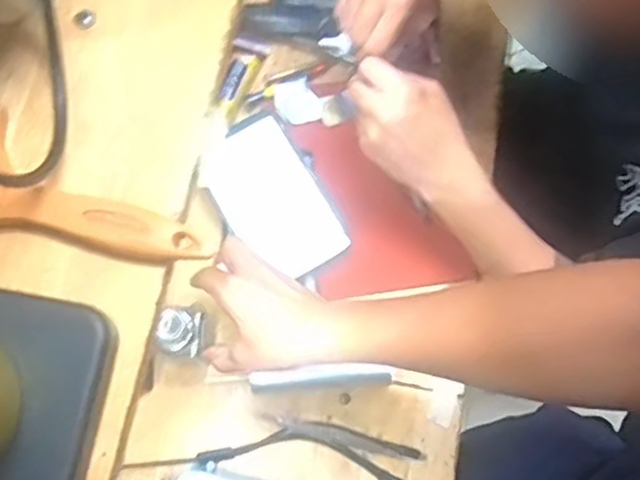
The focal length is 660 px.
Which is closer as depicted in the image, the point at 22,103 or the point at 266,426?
the point at 22,103

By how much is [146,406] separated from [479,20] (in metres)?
0.578

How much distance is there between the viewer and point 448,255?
68.1cm

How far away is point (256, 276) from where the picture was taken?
1.757ft

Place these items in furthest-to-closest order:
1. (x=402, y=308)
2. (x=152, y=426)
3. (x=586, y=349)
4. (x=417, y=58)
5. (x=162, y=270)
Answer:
1. (x=417, y=58)
2. (x=152, y=426)
3. (x=402, y=308)
4. (x=586, y=349)
5. (x=162, y=270)

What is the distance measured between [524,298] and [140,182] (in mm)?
240

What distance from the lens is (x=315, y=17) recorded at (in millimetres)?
746

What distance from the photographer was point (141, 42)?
344 millimetres

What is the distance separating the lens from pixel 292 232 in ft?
2.294

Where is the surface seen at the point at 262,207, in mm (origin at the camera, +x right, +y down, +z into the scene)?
(-62, -34, 707)

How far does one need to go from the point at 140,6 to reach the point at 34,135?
88mm

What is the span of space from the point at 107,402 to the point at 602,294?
27.2 centimetres

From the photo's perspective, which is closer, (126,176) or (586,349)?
(126,176)

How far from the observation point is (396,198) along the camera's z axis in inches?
27.41

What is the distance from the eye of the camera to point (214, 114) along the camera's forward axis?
332mm

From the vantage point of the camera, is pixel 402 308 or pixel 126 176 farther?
pixel 402 308

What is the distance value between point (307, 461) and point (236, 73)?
423mm

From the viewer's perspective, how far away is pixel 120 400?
295 mm

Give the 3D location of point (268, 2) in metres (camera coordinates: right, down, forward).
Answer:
(-0.059, -0.275, 0.764)

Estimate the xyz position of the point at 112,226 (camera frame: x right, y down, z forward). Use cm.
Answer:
(-9.6, -0.6, 30.3)

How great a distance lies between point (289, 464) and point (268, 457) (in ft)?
0.073

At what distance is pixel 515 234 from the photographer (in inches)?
24.78

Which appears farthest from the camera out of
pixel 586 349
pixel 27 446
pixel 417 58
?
pixel 417 58
